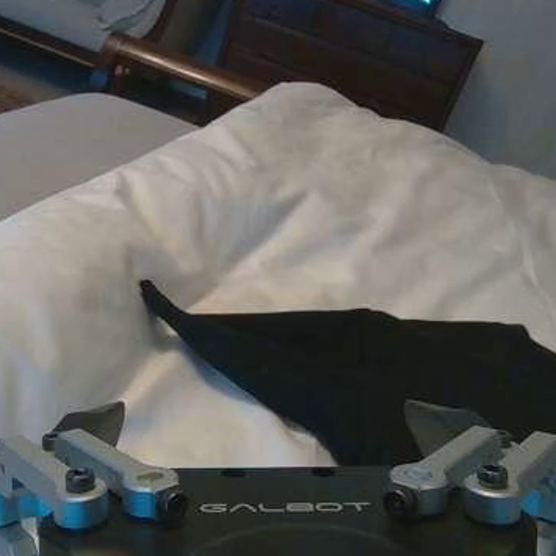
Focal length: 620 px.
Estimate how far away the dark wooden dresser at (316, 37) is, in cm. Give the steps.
Real size ≈ 112.6 cm
Edge pixels: (232, 14), (466, 79)
Apparent size = √((466 − 232)² + (79 − 14)²) = 243 px
Distance from the camera = focal length × real size / apparent size = 620 × 112.6 / 243 = 287.3 cm
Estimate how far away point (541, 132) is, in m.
3.261
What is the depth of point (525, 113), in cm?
324.5
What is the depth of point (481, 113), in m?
3.294
